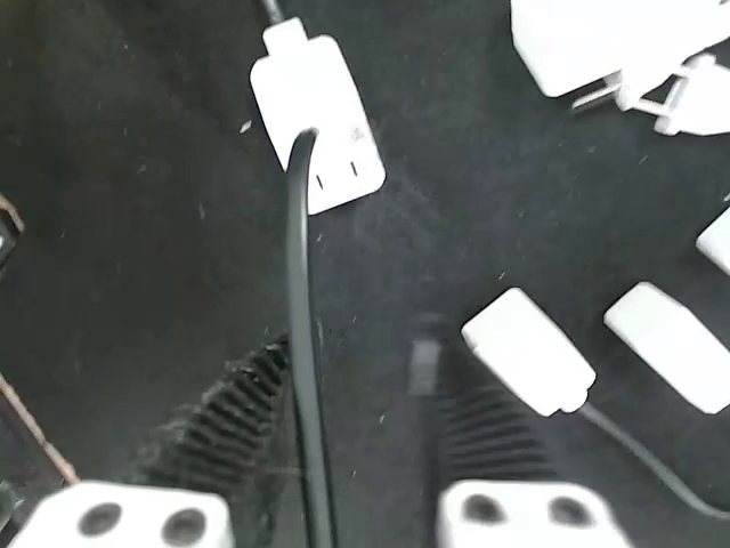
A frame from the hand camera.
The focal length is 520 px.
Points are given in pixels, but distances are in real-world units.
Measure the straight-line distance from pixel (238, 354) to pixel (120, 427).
In the real scene, pixel (238, 354) and pixel (120, 427) are separated by 71 millimeters, point to point.
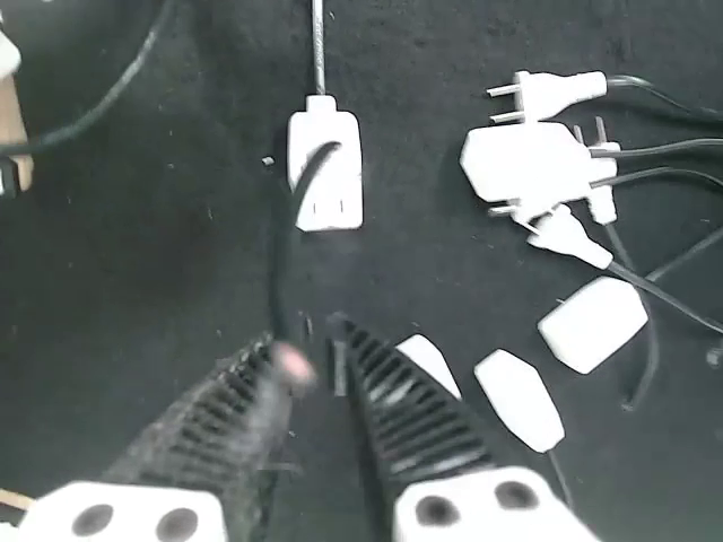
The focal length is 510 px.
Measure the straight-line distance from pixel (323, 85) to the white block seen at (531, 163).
In the real scene, pixel (323, 85) and the white block seen at (531, 163) are separated by 99 millimeters, point to point.
